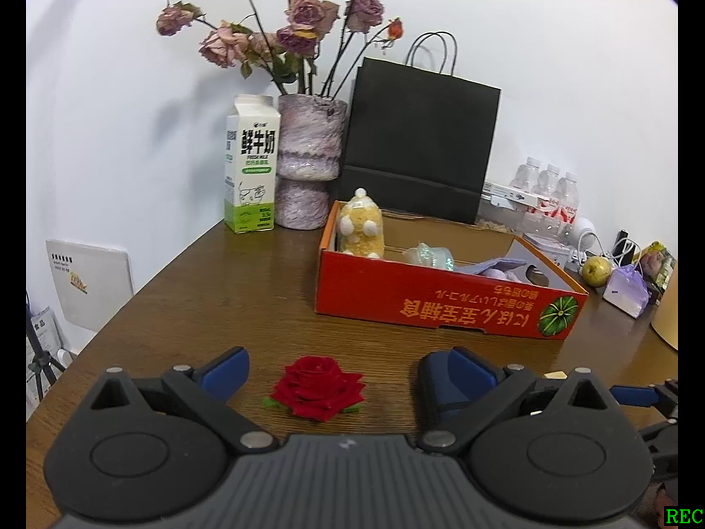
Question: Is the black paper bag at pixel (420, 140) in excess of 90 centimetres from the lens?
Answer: No

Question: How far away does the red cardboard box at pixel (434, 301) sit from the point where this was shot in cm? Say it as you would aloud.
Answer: Thirty centimetres

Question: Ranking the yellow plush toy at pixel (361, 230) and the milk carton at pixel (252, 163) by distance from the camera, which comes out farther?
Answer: The milk carton

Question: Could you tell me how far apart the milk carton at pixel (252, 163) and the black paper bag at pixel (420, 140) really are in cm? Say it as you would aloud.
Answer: Twenty-eight centimetres

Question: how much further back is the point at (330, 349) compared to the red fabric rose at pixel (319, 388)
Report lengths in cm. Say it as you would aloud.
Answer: Eight centimetres

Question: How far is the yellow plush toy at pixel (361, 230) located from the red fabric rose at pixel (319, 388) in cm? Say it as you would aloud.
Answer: Twenty-three centimetres

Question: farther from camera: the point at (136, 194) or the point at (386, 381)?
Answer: The point at (136, 194)

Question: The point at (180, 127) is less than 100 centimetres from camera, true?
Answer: Yes

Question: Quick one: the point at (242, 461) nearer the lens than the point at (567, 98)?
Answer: Yes

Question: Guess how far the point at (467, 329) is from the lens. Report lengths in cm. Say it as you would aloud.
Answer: Thirty-three centimetres

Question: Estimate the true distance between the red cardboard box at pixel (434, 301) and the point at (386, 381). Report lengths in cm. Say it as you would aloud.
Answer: Ten centimetres

